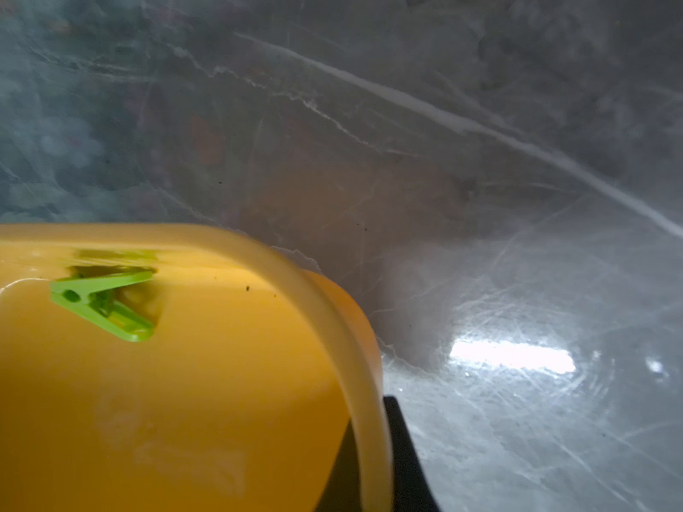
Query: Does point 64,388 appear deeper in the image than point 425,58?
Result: Yes
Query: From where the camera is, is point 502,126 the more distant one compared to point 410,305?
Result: No
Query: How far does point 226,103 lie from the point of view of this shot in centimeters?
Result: 16.2 cm
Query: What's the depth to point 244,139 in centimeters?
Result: 16.3 cm
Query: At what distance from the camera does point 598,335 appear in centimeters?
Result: 10.7 cm
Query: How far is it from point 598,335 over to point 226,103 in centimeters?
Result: 20.5 cm
